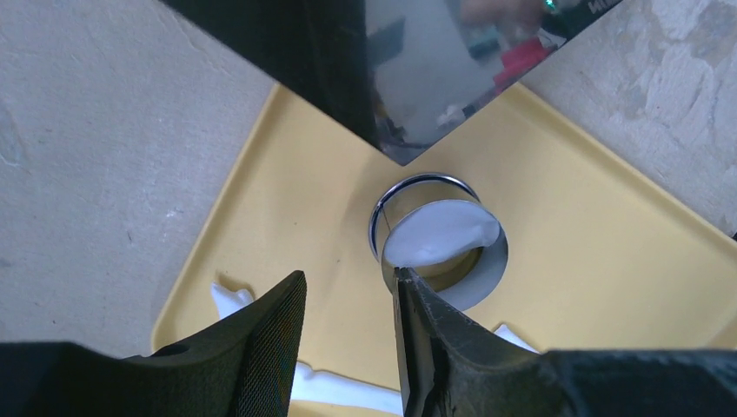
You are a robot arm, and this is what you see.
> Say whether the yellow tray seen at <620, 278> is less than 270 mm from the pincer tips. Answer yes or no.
yes
